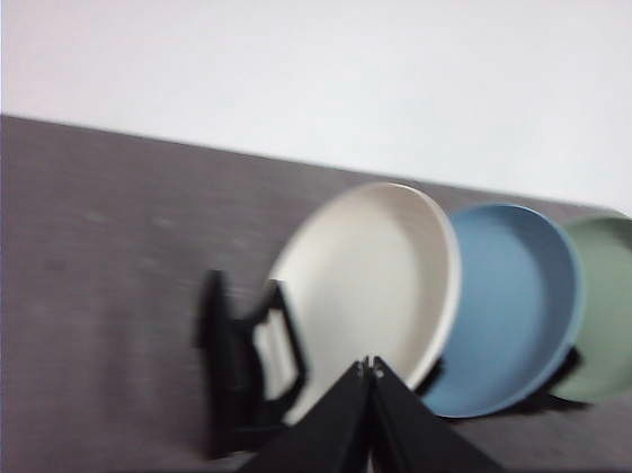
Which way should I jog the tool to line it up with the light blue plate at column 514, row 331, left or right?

Right.

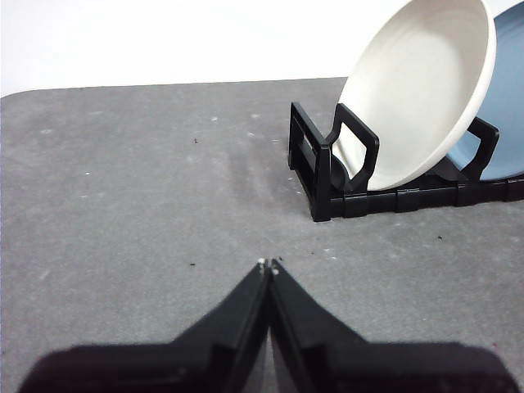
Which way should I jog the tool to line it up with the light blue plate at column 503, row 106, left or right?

Right.

